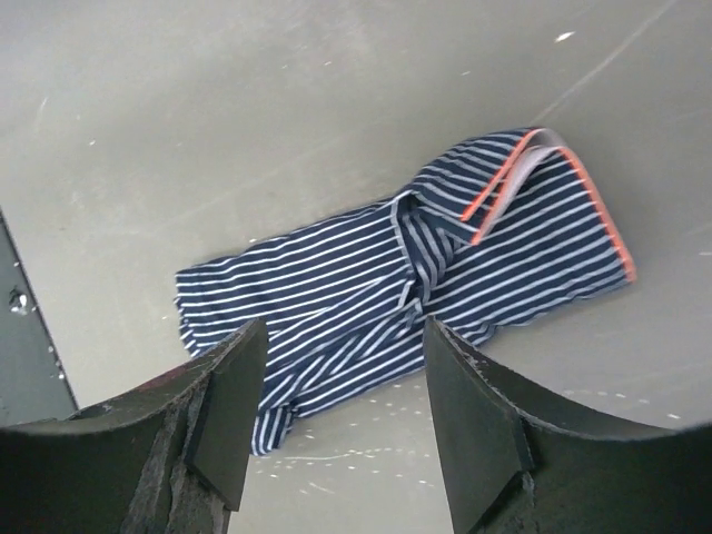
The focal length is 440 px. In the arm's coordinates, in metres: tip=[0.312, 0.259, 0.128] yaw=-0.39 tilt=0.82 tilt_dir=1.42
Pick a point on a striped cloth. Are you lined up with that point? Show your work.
Striped cloth: pixel (501, 236)
Spot straight below the gripper: (388, 294)
Error right in the image: about 0.059 m
Error up in the image: about 0.033 m
Image right, in the arm's axes = (cos(yaw), sin(yaw)) = (cos(-0.39), sin(-0.39)) = (0.925, -0.380)
Image up, in the arm's axes = (-sin(yaw), cos(yaw)) = (0.380, 0.925)
Move = error right * image right + error up * image up = 0.059 * (0.925, -0.380) + 0.033 * (0.380, 0.925) = (0.067, 0.008) m
New position = tip + move = (0.312, 0.259) + (0.067, 0.008) = (0.379, 0.267) m
Distance to move = sqrt(0.067^2 + 0.008^2) = 0.067 m
Lined up (within 0.02 m)? 0.067 >= 0.02, so no
